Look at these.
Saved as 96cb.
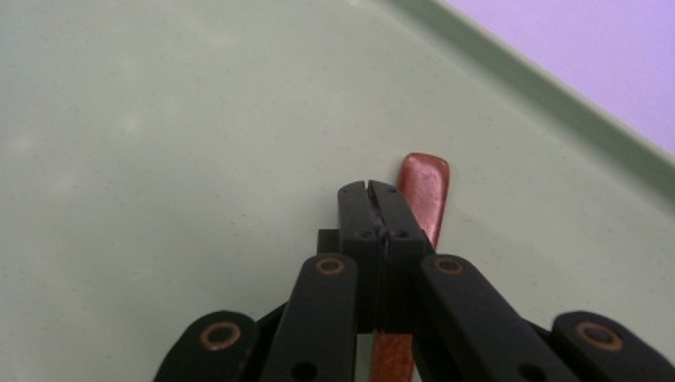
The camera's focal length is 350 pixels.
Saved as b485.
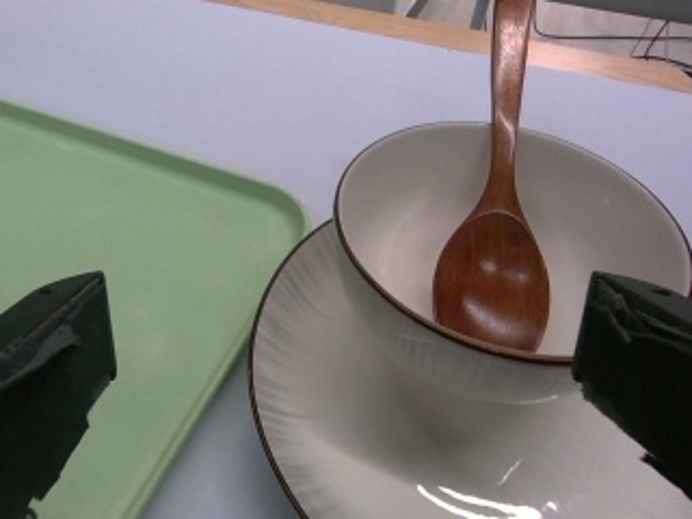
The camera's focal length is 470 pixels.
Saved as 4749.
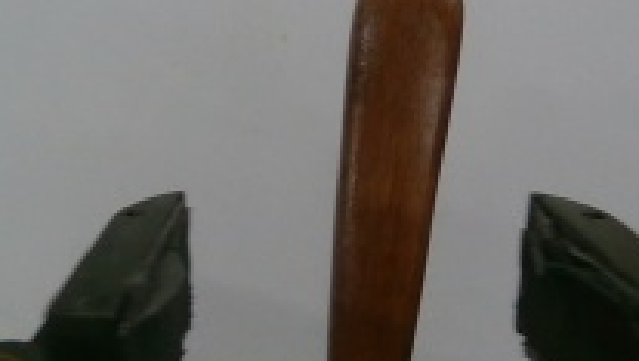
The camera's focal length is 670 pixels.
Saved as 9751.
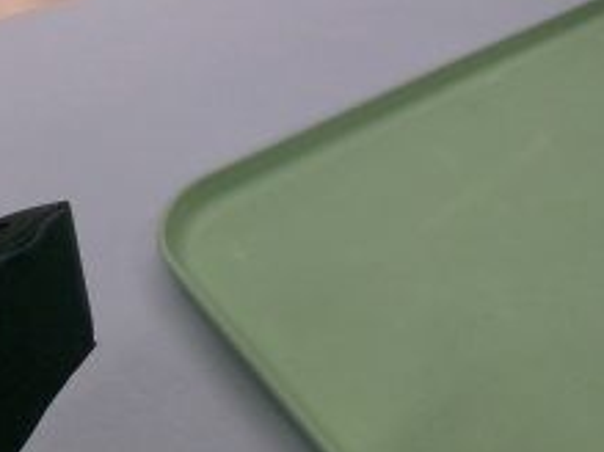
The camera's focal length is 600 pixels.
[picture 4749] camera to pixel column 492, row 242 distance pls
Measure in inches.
I'd estimate 8.0 in.
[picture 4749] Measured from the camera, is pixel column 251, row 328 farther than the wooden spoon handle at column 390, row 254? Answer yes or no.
yes
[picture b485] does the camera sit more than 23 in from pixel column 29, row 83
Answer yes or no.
no
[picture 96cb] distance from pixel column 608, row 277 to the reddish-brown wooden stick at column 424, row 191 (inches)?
The distance is about 2.5 in.
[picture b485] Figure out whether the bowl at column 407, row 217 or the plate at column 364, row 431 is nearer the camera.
Looks like the plate.
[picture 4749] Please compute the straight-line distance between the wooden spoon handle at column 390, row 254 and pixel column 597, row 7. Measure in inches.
7.5 in
